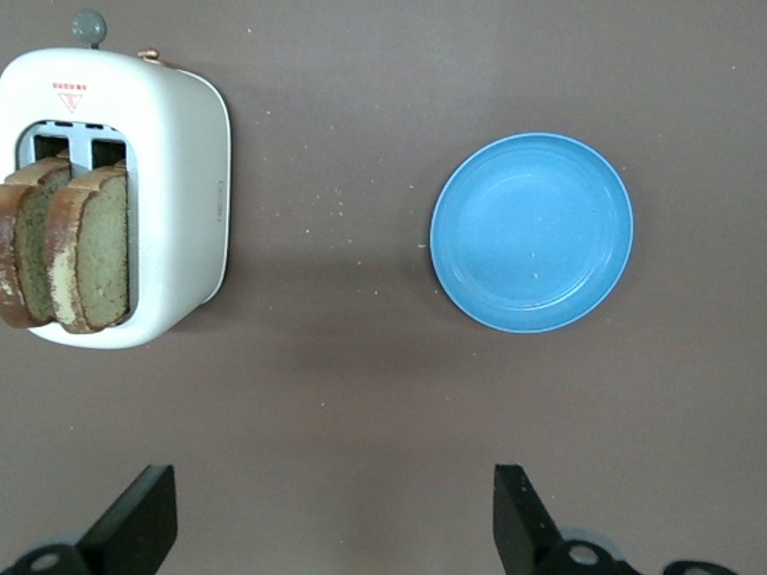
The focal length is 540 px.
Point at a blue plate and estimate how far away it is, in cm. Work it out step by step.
Location: (531, 224)
Edge pixels: (430, 233), (632, 233)
Size in pixels = 632 - 430 = 202 px
True size: about 19.8 cm
Distance from the camera = focal length * true size / size in pixels = 540 * 19.8 / 202 = 52.9 cm
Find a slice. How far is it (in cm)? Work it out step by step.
Location: (14, 206)
Edge pixels: (9, 325), (28, 166)
Size in pixels = sqrt((28 - 9)^2 + (325 - 166)^2) = 160 px
True size: about 10.5 cm
Distance from the camera = focal length * true size / size in pixels = 540 * 10.5 / 160 = 35.4 cm
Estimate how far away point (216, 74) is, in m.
0.519
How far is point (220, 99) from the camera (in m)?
0.509
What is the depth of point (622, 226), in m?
0.528
